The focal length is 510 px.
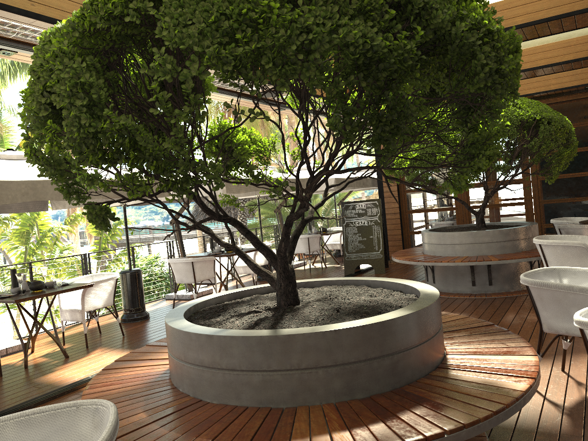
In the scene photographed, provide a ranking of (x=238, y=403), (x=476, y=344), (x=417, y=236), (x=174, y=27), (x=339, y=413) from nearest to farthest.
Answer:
(x=174, y=27) → (x=339, y=413) → (x=238, y=403) → (x=476, y=344) → (x=417, y=236)

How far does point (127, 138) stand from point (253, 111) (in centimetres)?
47

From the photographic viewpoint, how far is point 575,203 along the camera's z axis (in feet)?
30.6

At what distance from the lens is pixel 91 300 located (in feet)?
19.5

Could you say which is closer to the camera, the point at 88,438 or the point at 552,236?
the point at 88,438

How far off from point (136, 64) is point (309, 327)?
5.07 feet

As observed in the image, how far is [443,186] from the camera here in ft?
21.7

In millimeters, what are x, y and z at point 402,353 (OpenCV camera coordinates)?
(514, 678, 2419)

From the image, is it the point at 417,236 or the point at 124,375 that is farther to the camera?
the point at 417,236

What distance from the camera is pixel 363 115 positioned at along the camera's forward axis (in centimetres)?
179

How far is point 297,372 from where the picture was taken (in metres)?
2.28

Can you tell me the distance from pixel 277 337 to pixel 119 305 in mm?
12517

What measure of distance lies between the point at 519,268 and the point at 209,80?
16.4 feet

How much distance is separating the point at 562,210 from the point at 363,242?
3.71 metres

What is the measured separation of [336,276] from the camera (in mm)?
9628

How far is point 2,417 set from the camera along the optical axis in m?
1.83

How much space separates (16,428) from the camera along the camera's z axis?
183cm

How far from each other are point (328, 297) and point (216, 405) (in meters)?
0.98

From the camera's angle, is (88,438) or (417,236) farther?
(417,236)

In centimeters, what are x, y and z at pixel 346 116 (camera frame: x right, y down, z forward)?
(18, -32, 174)

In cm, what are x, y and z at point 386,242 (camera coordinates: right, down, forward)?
(202, 69, 1109)

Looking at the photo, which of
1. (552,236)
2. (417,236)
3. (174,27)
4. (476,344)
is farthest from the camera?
(417,236)

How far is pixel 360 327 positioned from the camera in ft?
7.61
